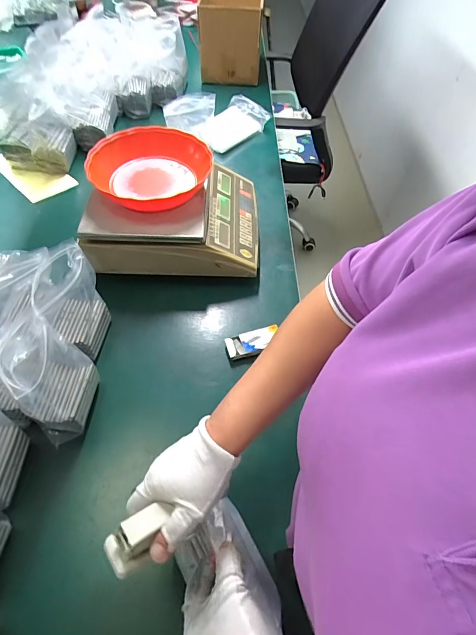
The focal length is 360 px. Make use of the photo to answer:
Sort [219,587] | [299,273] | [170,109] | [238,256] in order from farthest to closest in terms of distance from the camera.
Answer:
[299,273] → [170,109] → [238,256] → [219,587]

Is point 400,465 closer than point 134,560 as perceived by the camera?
Yes

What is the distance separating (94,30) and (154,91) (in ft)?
0.741

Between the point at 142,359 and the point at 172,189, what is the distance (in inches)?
11.64

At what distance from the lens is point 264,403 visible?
1.124 ft

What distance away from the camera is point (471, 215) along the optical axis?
21.9 cm

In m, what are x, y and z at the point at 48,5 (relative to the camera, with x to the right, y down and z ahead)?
(-0.686, -1.131, 1.315)

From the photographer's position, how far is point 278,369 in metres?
0.344

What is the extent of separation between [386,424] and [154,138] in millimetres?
657

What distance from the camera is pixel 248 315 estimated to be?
0.629m

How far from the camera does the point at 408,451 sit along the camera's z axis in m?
0.198

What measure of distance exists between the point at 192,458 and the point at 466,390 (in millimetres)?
236

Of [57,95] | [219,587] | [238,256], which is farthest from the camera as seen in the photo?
[57,95]

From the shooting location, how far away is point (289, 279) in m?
0.701

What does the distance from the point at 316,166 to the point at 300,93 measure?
39.9 centimetres

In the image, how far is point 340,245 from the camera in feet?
6.165

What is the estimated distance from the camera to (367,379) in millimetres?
232

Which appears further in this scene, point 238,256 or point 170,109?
point 170,109

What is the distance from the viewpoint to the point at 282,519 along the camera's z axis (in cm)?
49.0

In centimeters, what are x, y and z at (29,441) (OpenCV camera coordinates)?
(-28.5, 16.9, 49.5)

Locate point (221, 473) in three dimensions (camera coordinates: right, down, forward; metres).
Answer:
(-0.015, 0.141, 0.329)

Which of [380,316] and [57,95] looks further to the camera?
[57,95]

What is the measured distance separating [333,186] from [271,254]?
1196 mm
